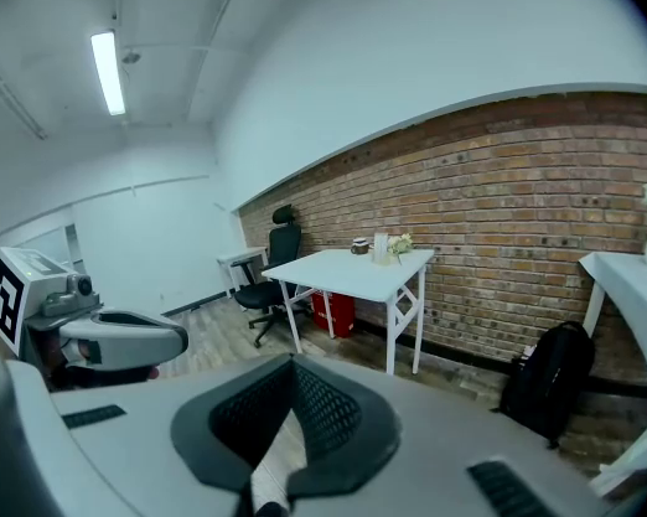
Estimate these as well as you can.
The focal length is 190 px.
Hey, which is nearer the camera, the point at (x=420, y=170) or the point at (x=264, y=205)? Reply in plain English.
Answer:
Between the point at (x=420, y=170) and the point at (x=264, y=205), the one that comes first in depth is the point at (x=420, y=170).
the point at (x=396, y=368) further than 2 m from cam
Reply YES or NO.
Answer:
NO
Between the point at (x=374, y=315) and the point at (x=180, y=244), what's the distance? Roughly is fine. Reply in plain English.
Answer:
The estimated distance from the point at (x=180, y=244) to the point at (x=374, y=315) is 2.9 m.
